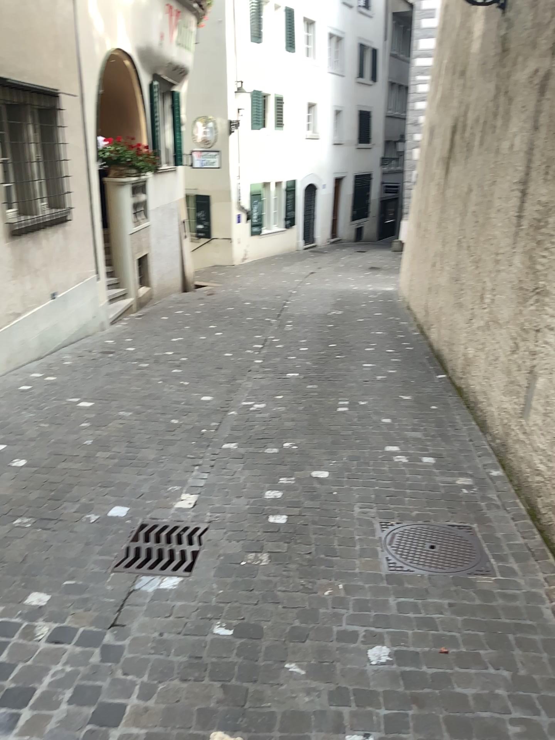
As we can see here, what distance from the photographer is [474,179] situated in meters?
4.89

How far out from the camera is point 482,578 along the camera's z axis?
2.77m

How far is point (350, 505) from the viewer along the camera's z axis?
3.46 metres

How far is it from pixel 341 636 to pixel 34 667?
3.66 ft

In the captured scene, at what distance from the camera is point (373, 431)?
464 centimetres

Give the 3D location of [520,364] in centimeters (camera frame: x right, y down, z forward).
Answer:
(140, 1, 354)

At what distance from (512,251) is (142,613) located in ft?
9.66

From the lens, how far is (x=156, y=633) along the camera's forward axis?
7.75ft

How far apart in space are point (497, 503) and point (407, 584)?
1016 mm

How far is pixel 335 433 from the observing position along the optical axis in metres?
4.59

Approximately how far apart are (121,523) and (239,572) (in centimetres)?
79

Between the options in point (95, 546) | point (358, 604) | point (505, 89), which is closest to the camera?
point (358, 604)

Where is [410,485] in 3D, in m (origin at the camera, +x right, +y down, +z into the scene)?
(0.81, 0.75, 3.71)

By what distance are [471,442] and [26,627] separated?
10.2ft

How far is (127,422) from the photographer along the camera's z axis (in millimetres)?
4762

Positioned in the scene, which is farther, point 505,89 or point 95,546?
point 505,89

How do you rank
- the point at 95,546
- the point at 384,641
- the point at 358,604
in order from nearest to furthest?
the point at 384,641 < the point at 358,604 < the point at 95,546

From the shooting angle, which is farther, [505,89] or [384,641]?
[505,89]

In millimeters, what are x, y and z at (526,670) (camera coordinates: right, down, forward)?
(879, 1086, 2162)

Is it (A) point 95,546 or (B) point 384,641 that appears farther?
(A) point 95,546

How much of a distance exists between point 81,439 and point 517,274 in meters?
3.10

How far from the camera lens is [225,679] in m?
2.12

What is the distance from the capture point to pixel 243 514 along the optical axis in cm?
336
